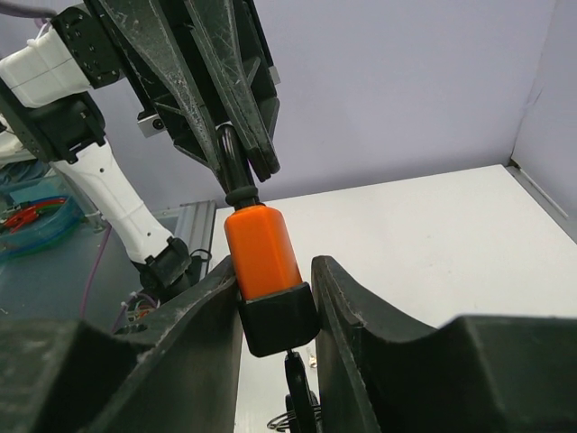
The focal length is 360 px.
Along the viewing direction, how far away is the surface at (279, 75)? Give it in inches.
Estimated at 27.6 inches.
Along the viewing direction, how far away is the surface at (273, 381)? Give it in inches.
Estimated at 21.2 inches.
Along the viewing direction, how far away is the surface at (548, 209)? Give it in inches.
Estimated at 28.3 inches.
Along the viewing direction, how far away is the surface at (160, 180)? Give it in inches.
Estimated at 33.7 inches.
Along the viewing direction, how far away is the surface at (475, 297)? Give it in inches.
Estimated at 23.2 inches.
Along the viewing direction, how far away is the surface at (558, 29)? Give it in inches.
Estimated at 25.3 inches.
